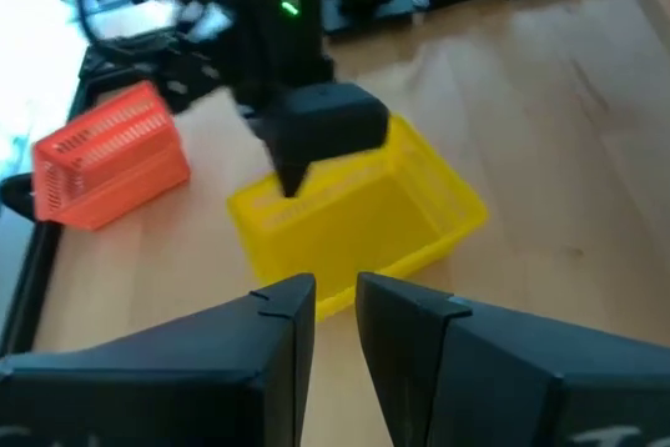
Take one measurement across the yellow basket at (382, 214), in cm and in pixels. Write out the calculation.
Real size ≈ 17.1 cm
Edge pixels: (254, 268), (450, 170)
Size in the image = √((450 − 254)² + (268 − 170)²) = 219 px
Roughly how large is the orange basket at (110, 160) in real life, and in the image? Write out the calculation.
Real size ≈ 16.8 cm
Edge pixels: (35, 201), (174, 125)
Size in the image = √((174 − 35)² + (201 − 125)²) = 158 px
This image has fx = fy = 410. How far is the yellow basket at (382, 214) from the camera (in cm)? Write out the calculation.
Distance from the camera = focal length × real size / size in the image = 410 × 17.1 / 219 = 32.0 cm
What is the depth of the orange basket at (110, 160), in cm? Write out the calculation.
Distance from the camera = focal length × real size / size in the image = 410 × 16.8 / 158 = 43.6 cm
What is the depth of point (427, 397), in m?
0.072
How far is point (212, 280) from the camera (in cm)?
36.7
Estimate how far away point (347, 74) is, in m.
0.452
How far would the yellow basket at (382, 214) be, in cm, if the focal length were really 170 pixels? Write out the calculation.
Distance from the camera = focal length × real size / size in the image = 170 × 17.1 / 219 = 13.3 cm
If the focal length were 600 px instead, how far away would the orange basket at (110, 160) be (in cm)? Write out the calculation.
Distance from the camera = focal length × real size / size in the image = 600 × 16.8 / 158 = 63.8 cm
